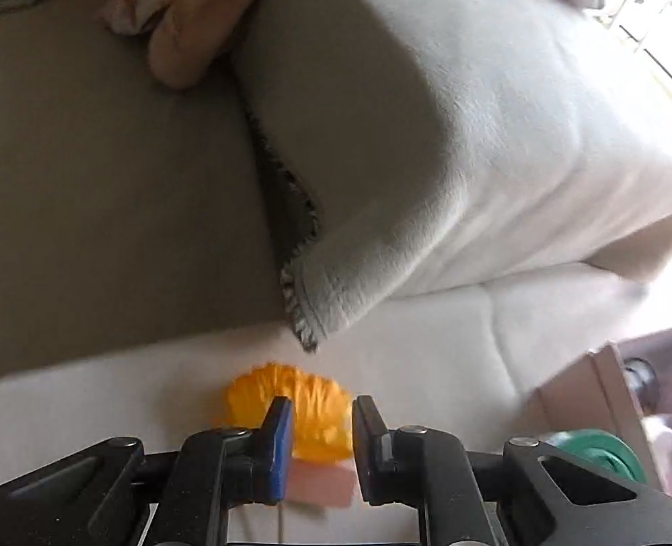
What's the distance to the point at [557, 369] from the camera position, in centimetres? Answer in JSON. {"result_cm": 28.5}
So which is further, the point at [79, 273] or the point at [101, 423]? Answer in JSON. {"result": "point at [79, 273]"}
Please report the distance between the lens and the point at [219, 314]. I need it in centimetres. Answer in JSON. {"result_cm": 32.7}
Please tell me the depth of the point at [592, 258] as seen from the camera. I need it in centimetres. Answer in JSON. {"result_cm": 33.2}
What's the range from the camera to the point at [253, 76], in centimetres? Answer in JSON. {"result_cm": 40.7}
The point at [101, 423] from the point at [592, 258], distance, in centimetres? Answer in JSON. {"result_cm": 32.8}
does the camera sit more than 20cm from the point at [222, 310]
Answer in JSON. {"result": true}
